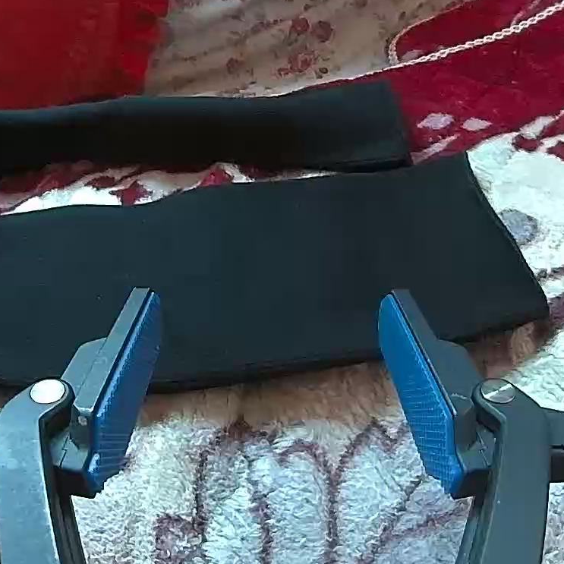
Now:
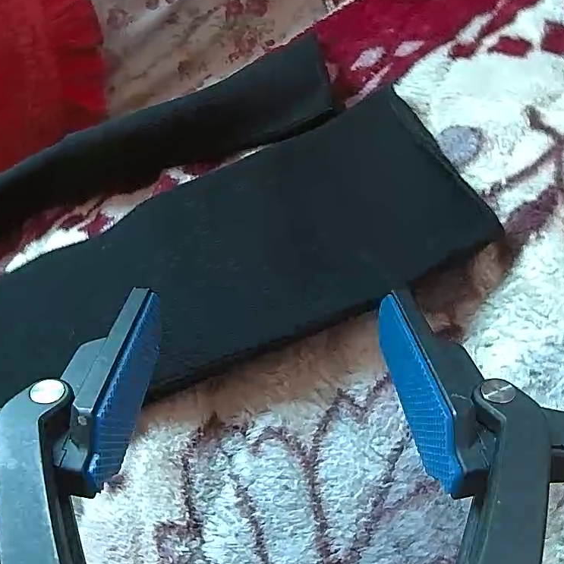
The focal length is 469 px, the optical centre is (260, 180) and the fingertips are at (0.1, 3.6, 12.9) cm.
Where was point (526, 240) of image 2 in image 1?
[561, 325]
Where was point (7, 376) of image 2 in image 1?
[2, 318]
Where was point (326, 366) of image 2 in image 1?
[366, 393]
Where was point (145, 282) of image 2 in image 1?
[179, 272]
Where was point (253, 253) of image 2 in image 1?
[313, 272]
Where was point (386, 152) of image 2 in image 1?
[456, 215]
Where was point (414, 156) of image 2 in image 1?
[483, 227]
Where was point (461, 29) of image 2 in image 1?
[526, 124]
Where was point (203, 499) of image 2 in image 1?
[212, 498]
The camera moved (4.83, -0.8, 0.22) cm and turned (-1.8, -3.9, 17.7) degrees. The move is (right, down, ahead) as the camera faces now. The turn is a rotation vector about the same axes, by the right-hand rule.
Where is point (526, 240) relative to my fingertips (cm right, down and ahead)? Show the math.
Same point in image 1: (561, 325)
Lens distortion: too large to triangulate
Estimated depth ≈ 13.9 cm
Right of the camera ≈ 9.0 cm
Down from the camera ≈ 2.0 cm
Offset = (right, down, depth) − fingertips = (9.0, 2.0, 13.9) − (0.1, 3.6, 12.9) = (8.9, -1.6, 1.0) cm
If I closed now, would that point be between the fingertips? no
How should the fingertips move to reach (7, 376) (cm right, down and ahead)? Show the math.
Same point in image 1: (2, 318)
Lens distortion: too large to triangulate
Estimated depth ≈ 19.6 cm
Right of the camera ≈ -12.8 cm
Down from the camera ≈ 9.9 cm
Offset = (right, down, depth) − fingertips = (-12.8, 9.9, 19.6) − (0.1, 3.6, 12.9) = (-12.9, 6.3, 6.7) cm
If I closed now, would that point be between the fingertips? no
